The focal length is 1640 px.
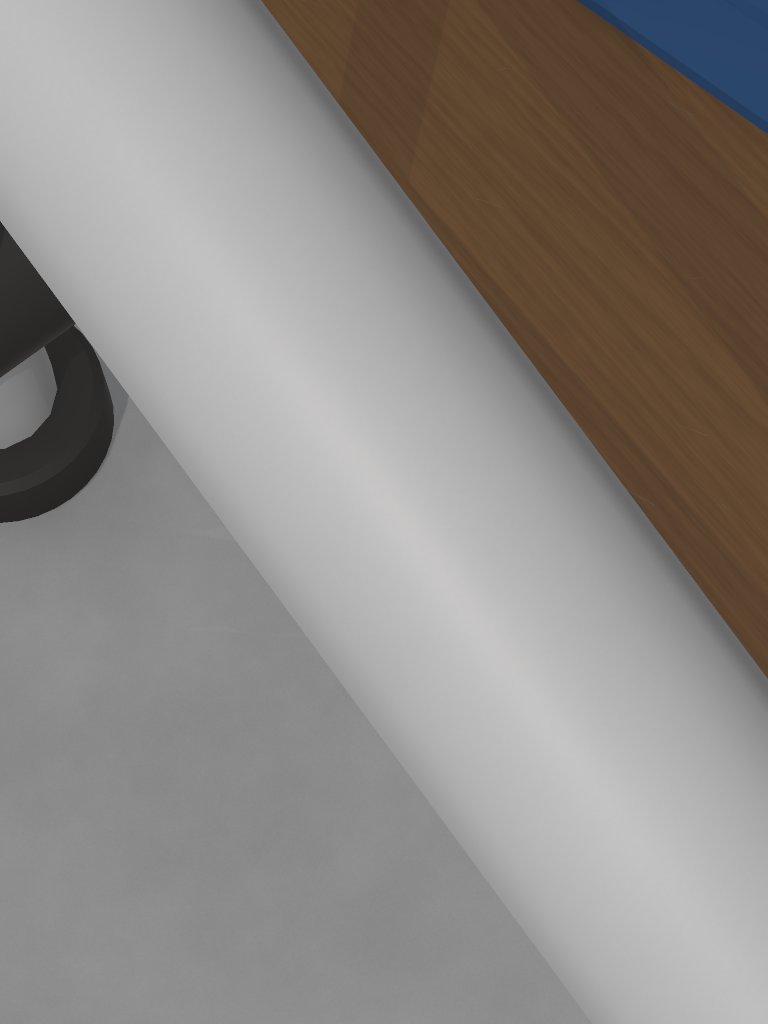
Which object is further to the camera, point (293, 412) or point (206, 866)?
point (206, 866)

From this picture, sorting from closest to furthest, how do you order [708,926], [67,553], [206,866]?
[708,926] < [206,866] < [67,553]

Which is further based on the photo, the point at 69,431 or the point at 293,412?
the point at 69,431

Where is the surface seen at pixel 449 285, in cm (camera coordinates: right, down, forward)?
(1.0, -3.4, 25.0)

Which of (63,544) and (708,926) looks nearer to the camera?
(708,926)

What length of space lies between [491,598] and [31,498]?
1.600 feet

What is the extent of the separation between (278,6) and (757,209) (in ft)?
1.885

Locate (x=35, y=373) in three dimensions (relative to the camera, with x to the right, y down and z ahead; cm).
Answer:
(-14.1, -5.6, 66.6)

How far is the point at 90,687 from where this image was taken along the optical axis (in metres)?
0.684

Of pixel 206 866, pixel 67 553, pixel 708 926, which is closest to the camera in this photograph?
pixel 708 926

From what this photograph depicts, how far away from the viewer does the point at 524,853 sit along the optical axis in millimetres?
243

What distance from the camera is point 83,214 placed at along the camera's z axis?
24.4cm

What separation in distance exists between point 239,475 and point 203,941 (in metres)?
0.436

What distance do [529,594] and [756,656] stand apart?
1329 mm

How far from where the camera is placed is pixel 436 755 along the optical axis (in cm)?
24.5

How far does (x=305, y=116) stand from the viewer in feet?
0.814

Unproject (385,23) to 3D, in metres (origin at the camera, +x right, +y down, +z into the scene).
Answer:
(0.002, -0.540, 1.818)

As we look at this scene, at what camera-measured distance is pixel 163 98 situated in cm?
24.0

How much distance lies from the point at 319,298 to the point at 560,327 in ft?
4.736

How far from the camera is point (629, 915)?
9.36 inches

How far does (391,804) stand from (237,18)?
0.458 m

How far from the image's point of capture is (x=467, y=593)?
23.7 centimetres

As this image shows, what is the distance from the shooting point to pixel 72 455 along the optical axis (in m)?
0.692
